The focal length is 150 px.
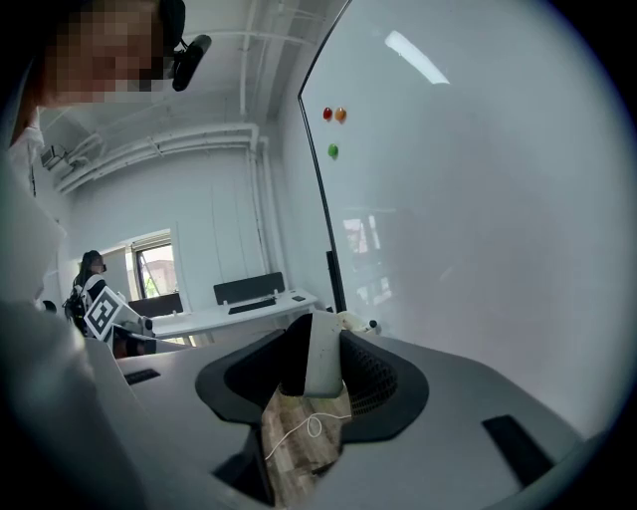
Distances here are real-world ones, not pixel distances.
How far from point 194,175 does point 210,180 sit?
25.0 centimetres

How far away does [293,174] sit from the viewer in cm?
163.0

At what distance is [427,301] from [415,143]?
0.687ft

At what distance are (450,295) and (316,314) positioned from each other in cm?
16.8

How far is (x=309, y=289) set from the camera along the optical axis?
1.804 m

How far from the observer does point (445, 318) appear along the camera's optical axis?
5.85 inches

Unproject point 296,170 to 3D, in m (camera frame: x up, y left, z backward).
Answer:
(0.938, 0.220, -1.520)

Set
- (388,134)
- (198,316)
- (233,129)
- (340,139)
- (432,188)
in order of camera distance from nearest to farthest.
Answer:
(432,188)
(388,134)
(340,139)
(198,316)
(233,129)

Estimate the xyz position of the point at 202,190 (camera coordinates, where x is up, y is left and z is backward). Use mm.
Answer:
(835, 1459, -1567)

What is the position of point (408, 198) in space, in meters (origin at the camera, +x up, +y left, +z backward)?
(0.077, -0.125, -0.177)

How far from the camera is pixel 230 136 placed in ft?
4.917

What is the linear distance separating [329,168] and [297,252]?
1671mm

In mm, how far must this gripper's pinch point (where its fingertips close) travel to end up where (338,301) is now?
314

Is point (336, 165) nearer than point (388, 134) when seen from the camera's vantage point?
No

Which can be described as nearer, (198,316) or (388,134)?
(388,134)

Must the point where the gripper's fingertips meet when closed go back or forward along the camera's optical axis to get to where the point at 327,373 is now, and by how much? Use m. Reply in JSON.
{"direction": "back", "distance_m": 0.026}

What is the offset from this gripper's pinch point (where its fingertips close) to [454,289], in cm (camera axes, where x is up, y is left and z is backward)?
(1.3, -17.0, -3.1)

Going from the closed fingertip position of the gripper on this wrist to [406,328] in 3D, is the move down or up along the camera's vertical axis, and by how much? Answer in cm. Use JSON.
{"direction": "down", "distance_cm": 6.7}

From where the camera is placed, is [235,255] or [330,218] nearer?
[330,218]

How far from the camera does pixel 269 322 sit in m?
1.770

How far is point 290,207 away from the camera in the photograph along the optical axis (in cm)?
197.6

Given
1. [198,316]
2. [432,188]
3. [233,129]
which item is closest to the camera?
[432,188]

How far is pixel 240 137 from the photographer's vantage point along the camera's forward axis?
5.111ft

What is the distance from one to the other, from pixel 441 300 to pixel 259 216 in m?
1.978

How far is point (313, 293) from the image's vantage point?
170.2 cm

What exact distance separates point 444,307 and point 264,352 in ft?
0.679

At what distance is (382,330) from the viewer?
26.5 cm
